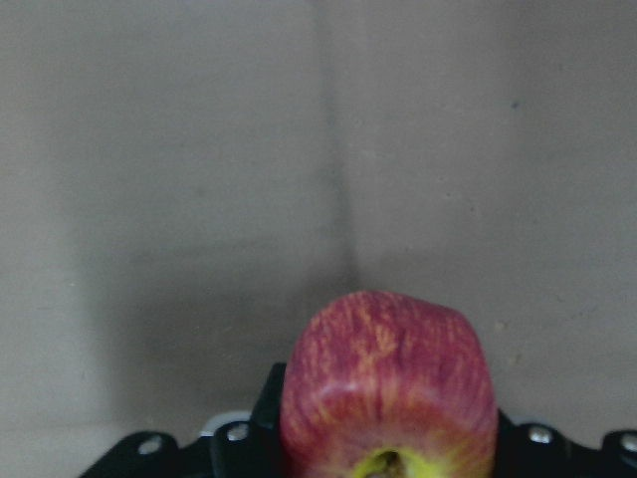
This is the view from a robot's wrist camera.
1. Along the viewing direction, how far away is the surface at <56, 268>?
0.161 m
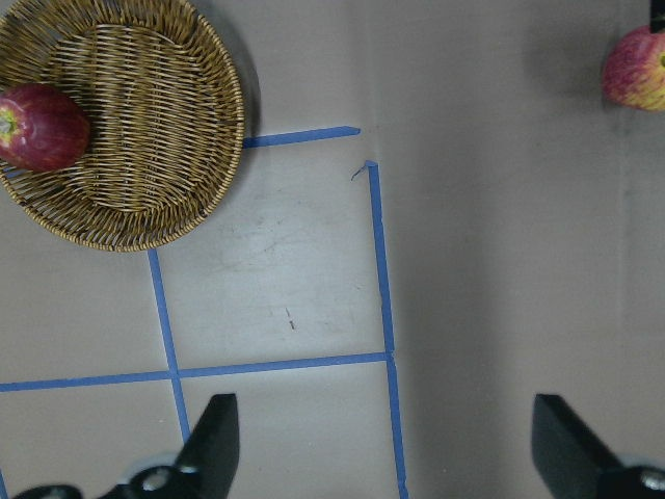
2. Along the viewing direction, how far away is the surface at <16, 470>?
0.547 m
